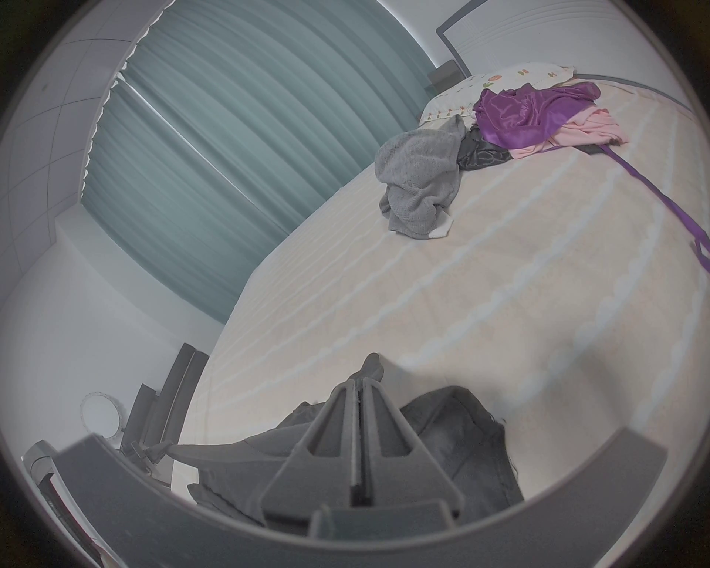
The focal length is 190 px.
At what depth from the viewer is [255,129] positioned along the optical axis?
1049 mm

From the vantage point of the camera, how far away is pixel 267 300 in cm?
64.3

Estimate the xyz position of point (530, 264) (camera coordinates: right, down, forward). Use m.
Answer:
(0.168, -0.018, 0.143)

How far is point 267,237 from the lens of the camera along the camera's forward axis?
163.1cm

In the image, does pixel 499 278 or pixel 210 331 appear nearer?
pixel 499 278

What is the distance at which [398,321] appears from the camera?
0.21m

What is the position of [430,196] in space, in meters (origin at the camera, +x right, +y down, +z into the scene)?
(0.109, -0.125, 0.249)

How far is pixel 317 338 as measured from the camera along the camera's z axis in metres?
0.30

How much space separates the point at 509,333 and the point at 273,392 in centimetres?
34.3

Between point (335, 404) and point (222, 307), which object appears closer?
point (335, 404)

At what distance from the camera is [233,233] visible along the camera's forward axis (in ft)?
5.18

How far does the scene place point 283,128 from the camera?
1.08 metres

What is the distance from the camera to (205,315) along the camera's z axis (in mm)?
2141

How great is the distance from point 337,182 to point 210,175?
107.9 cm

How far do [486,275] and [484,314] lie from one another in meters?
0.04

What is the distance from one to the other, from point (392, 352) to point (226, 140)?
1.76m

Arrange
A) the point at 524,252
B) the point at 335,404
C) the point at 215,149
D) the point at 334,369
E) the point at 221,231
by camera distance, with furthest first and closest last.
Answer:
the point at 221,231, the point at 215,149, the point at 334,369, the point at 524,252, the point at 335,404

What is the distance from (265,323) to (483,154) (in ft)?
2.17

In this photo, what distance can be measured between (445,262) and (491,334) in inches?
4.19

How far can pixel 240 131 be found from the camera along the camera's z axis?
40.86 inches

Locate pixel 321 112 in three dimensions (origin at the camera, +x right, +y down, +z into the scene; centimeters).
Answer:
(-22.9, -118.9, 104.3)

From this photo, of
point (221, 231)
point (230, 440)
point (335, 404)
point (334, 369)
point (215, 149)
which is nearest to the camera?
point (335, 404)

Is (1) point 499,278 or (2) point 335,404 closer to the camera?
(2) point 335,404
